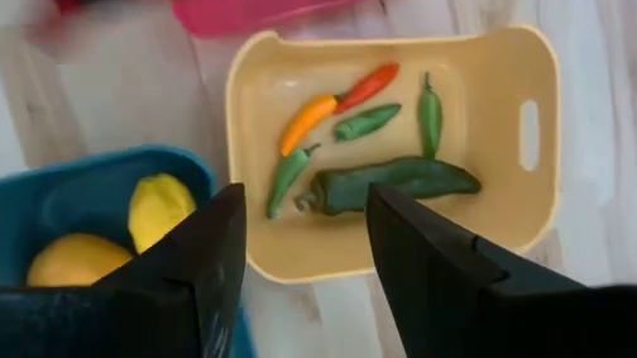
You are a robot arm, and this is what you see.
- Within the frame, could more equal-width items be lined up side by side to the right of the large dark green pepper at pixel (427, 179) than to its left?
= no
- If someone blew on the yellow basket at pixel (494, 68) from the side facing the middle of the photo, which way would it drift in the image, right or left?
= right
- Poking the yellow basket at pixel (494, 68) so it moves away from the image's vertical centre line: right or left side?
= left
